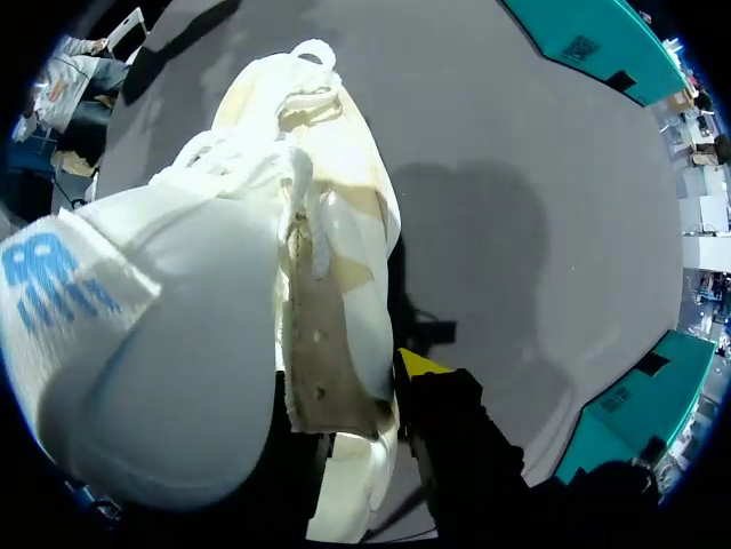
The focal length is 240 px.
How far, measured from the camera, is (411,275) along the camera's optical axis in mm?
158

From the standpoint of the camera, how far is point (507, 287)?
6.14 inches

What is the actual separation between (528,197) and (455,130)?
0.244 ft

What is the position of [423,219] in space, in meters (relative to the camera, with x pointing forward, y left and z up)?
(0.156, -0.035, 0.029)

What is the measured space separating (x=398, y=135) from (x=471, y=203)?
0.227 ft

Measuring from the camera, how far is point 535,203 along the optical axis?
151mm

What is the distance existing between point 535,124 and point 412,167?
12.5 cm

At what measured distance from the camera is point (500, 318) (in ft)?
0.52

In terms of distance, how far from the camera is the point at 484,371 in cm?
16.1

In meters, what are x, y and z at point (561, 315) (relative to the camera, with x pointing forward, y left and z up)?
(0.155, -0.162, -0.044)

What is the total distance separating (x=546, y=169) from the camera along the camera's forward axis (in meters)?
0.15

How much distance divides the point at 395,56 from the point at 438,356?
0.24m

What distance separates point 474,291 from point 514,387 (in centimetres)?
10.1

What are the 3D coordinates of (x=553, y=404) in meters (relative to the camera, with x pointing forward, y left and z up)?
(0.160, -0.185, -0.143)

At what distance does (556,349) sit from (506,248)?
11.0 centimetres

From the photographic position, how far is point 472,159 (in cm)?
15.2

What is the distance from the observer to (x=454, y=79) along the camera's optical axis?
0.15 metres

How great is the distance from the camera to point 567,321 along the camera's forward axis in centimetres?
15.5
